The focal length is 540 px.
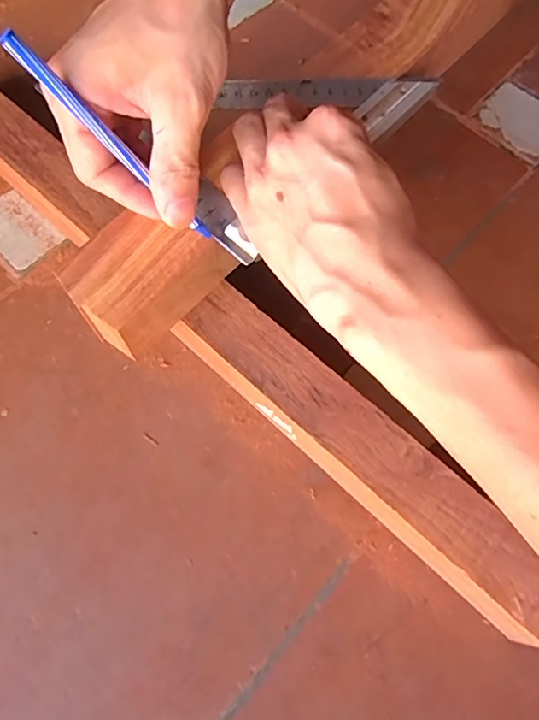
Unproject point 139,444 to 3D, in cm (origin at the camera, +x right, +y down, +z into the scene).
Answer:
(-8.8, 5.4, 37.5)

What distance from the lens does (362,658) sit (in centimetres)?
34.5

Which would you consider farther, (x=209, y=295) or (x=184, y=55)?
(x=209, y=295)

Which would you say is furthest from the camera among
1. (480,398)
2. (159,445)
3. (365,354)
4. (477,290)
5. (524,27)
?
(524,27)

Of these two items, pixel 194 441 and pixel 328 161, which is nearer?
pixel 328 161

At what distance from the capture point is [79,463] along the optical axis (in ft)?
1.21

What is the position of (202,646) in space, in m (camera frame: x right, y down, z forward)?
(-0.040, 0.163, 0.343)

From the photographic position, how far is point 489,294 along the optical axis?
1.348 feet

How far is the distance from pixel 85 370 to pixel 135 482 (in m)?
0.09

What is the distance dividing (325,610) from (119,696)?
12.5 cm

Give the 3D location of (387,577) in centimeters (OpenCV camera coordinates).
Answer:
(7.1, 12.8, 35.6)

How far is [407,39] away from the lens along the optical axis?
35.4 cm

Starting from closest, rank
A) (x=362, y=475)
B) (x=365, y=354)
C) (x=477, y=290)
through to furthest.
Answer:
(x=365, y=354)
(x=362, y=475)
(x=477, y=290)

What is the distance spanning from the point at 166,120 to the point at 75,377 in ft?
0.69

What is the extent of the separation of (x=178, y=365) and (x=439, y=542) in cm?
19.8

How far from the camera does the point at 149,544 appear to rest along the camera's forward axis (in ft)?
1.17

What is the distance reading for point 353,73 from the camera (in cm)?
34.4

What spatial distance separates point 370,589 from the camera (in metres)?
0.35

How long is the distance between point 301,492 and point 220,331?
0.384ft

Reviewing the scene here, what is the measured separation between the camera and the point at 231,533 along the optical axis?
359 millimetres

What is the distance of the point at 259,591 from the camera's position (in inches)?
13.82

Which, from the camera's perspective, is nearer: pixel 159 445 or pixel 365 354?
pixel 365 354

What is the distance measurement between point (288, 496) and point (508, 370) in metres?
0.19
